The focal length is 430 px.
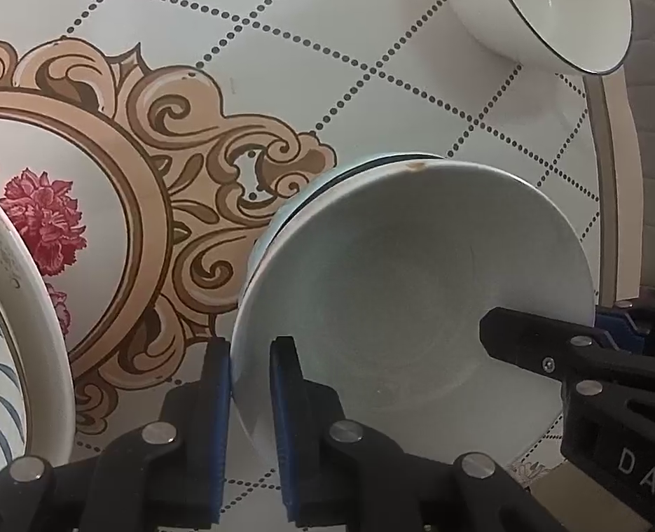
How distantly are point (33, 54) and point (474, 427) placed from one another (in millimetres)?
249

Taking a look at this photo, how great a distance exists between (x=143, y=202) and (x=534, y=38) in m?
0.18

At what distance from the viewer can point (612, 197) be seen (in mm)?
258

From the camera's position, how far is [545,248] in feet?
0.42

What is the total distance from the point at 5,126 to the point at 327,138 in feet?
0.50

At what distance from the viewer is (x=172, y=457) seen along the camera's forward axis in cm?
7.2

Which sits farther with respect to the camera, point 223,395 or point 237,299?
point 237,299

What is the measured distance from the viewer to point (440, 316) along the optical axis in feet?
0.53

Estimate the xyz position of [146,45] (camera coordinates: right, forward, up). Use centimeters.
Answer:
(-7.6, 15.8, 9.7)

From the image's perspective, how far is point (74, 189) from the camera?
0.535 feet

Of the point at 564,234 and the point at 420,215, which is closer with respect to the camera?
the point at 564,234

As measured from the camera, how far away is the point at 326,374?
15.7cm

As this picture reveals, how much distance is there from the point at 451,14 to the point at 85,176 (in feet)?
0.66

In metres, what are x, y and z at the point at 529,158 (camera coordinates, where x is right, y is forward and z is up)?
(0.121, 0.228, 0.060)

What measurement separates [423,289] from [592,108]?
20.0cm

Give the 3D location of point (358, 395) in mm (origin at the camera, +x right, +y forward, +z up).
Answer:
(13, 164, -50)

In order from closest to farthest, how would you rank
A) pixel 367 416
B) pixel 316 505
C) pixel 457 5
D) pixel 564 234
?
pixel 316 505, pixel 564 234, pixel 367 416, pixel 457 5

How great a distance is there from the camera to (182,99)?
0.554 feet

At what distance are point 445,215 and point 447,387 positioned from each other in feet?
0.23

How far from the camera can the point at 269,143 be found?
18.4cm

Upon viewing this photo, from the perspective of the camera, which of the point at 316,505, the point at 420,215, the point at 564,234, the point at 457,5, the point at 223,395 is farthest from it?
the point at 457,5

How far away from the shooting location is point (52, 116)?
15.2 cm
